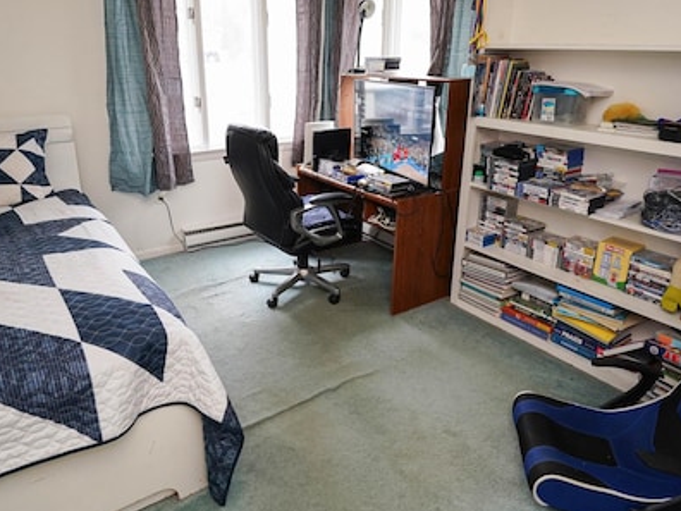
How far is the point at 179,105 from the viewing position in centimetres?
333

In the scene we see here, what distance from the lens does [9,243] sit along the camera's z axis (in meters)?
2.06

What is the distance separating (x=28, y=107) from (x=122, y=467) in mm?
2379

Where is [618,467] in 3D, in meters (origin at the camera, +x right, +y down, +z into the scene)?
(0.89, 0.68, 1.70)

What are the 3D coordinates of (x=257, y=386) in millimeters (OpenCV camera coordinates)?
(-374, 575, 2267)

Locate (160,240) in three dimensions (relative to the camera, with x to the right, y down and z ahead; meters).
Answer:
(-1.31, -0.12, 3.62)

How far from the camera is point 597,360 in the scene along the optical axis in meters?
1.92

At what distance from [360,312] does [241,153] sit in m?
1.10

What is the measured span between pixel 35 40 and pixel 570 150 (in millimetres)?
3007

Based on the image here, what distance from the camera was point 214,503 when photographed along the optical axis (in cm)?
169

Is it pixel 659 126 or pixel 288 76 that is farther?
pixel 288 76

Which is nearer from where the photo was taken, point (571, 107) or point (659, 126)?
point (659, 126)

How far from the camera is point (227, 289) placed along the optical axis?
312cm

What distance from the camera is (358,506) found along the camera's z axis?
1.70 meters

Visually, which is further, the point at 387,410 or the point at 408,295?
the point at 408,295

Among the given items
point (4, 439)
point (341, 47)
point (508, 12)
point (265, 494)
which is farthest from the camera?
point (341, 47)

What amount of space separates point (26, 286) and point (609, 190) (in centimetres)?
244

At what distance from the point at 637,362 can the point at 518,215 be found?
1.18 meters

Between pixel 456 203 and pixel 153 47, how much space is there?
2.13 m

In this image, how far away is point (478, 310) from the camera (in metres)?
2.87

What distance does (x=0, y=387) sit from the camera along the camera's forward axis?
1.32m

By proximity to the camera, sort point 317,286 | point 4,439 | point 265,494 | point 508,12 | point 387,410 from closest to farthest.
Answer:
point 4,439, point 265,494, point 387,410, point 508,12, point 317,286

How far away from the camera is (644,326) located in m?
2.41
